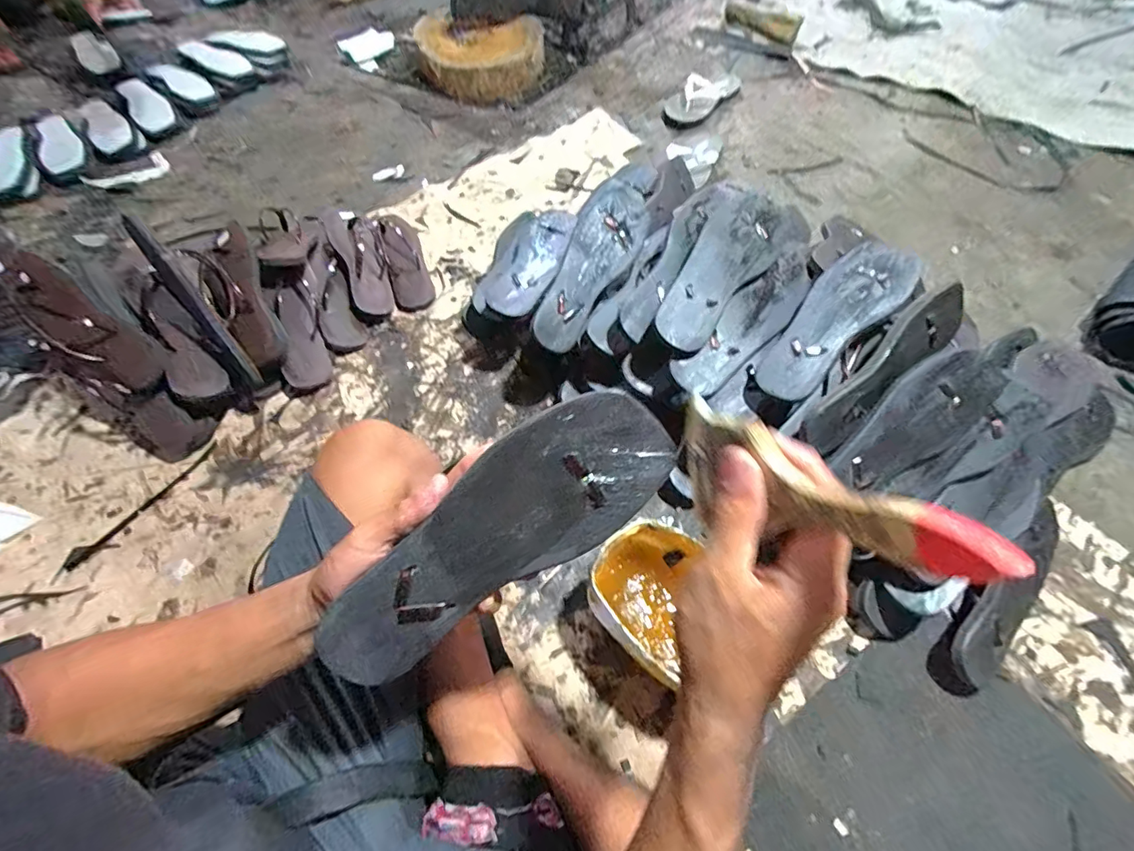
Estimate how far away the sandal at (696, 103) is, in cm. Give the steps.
Endpoints: (667, 124), (729, 73)
Physical size ~ 19.1 cm
Apparent size = sqrt((729 - 667)**2 + (124 - 73)**2) = 80 px
Focal length ~ 500 px
Distance = focal length * physical size / apparent size = 500 * 19.1 / 80 = 119.4 cm
